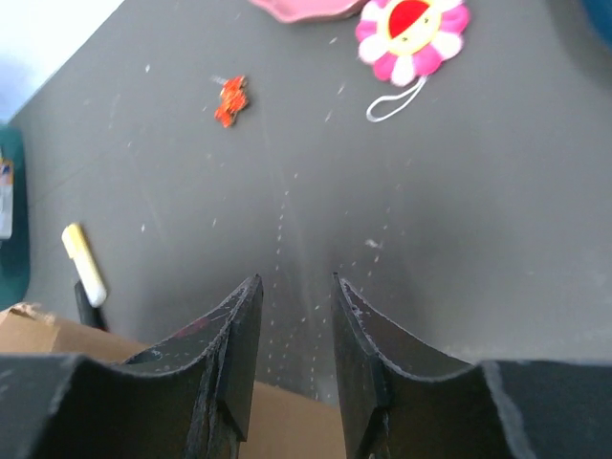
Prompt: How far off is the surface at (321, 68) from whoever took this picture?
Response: 29.6cm

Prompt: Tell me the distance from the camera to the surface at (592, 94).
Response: 19.9cm

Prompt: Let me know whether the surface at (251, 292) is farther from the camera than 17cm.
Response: no

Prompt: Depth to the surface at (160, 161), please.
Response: 40.5cm

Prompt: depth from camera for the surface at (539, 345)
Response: 20.4cm

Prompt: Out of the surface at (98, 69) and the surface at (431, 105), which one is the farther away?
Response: the surface at (98, 69)

